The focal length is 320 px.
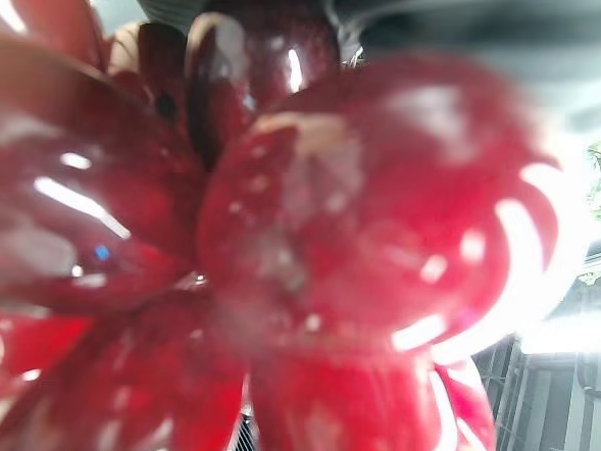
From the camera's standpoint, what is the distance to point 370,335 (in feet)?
0.173

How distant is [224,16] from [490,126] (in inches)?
2.28

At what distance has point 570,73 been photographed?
2.45 inches

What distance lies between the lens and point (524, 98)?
6.3 cm

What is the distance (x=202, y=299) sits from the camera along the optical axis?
0.058m

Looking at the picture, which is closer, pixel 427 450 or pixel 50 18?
pixel 427 450

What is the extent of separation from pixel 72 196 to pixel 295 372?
0.046 meters

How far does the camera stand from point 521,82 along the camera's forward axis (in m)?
0.064

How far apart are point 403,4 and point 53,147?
0.067m

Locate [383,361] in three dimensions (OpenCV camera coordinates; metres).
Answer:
(0.014, 0.023, 0.053)

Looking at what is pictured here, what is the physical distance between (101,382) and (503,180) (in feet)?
0.256

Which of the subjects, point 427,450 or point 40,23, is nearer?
point 427,450

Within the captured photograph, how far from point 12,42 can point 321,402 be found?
94 millimetres

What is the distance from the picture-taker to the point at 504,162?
61 millimetres

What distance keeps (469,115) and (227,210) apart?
5.0 centimetres

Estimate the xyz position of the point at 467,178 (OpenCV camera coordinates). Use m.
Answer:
(0.032, -0.009, 0.060)

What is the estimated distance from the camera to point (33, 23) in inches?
2.78

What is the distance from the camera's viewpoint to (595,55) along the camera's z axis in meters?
0.060

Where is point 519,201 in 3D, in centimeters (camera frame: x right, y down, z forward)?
(4.2, -0.5, 6.0)

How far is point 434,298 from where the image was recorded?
5.5cm
